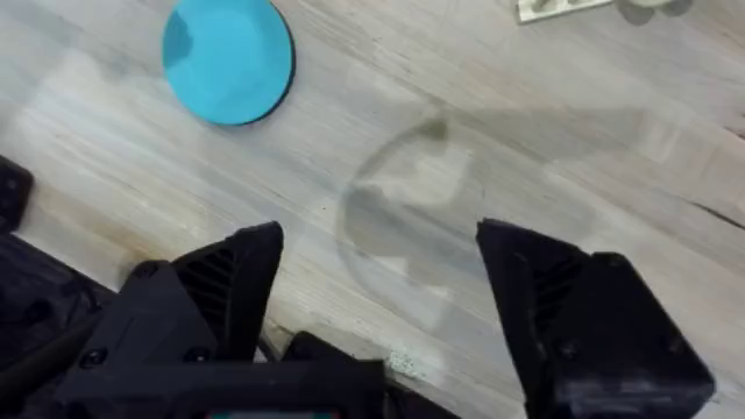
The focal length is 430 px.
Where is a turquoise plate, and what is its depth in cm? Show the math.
Location: (228, 50)
Edges: (163, 62), (293, 62)
Size in pixels = 293 - 163 = 130 px
Actual size: about 11.6 cm
Distance from the camera = focal length * actual size / size in pixels = 430 * 11.6 / 130 = 38.4 cm
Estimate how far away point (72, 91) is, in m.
0.392
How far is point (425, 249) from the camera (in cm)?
38.1
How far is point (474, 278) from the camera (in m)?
0.381
